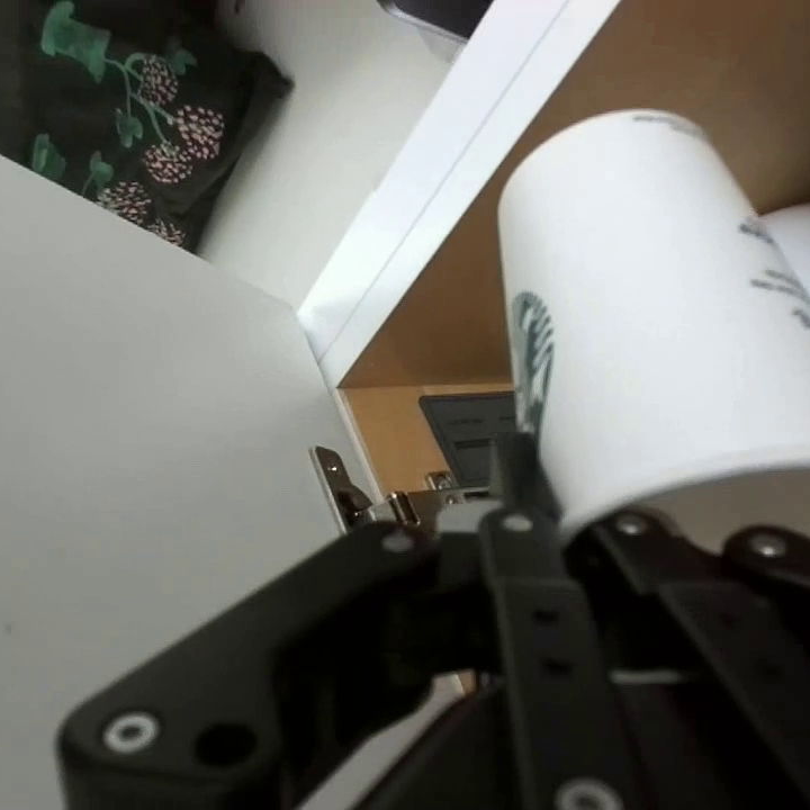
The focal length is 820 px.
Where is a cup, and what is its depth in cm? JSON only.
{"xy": [686, 326], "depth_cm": 14.0}
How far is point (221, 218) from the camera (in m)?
1.279
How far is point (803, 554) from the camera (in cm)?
11.8
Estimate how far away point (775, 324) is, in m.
0.142
